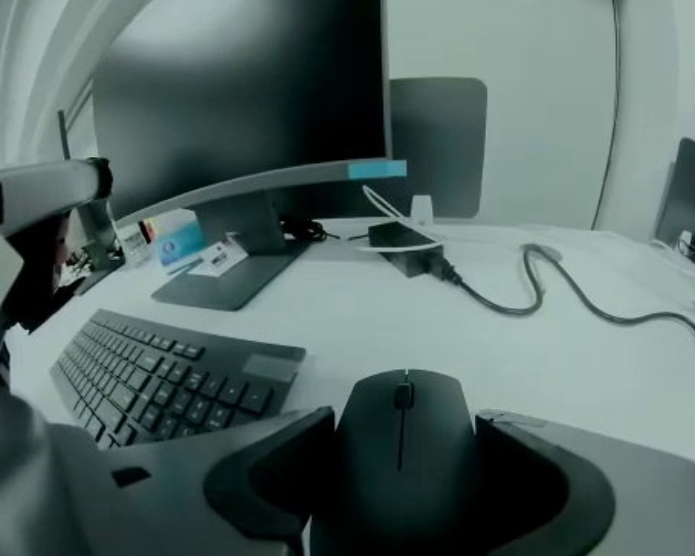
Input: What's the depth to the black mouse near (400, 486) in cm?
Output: 6.4
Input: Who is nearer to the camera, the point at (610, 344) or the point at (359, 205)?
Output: point at (610, 344)
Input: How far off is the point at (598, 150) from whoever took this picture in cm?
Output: 34.8
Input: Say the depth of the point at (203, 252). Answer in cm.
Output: 33.3
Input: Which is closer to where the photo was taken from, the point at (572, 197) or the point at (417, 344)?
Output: point at (417, 344)
